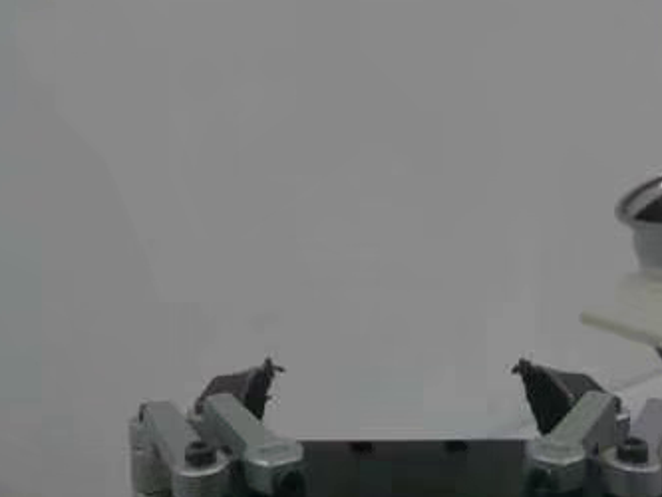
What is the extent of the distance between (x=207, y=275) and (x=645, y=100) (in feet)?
1.475

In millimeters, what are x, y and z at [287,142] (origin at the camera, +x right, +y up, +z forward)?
(-40, 99, 608)

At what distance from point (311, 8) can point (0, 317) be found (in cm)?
40.6

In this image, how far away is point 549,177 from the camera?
61.7 cm

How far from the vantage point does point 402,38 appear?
0.595 m

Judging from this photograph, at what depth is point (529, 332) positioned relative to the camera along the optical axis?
63.8cm

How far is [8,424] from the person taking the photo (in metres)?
0.642

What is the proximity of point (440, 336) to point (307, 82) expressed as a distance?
0.274 meters

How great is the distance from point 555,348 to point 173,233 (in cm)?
38.6

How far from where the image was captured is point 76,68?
0.595m

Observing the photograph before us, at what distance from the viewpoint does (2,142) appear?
0.603 metres

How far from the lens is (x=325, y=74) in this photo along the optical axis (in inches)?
23.59

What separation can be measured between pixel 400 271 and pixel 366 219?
0.060m

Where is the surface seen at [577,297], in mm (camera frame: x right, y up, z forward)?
(243, -48, 634)

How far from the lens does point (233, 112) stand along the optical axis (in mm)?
603

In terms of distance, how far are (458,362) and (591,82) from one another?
0.298 meters

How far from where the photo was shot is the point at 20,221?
614mm

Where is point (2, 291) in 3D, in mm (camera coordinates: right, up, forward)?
(-304, -39, 623)
